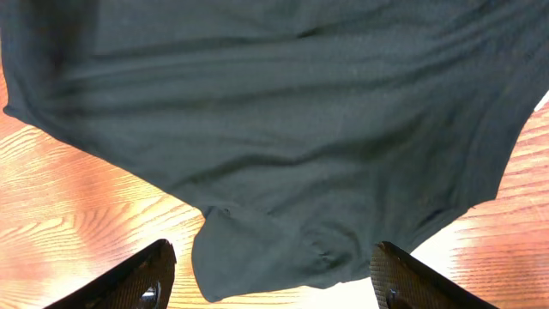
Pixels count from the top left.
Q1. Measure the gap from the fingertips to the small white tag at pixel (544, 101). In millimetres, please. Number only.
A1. 223

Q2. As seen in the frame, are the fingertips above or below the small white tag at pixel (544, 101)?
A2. below

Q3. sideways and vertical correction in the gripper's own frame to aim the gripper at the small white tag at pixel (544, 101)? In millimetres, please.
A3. right by 188 / up by 24

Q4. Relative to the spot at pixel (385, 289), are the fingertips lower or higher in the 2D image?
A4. higher

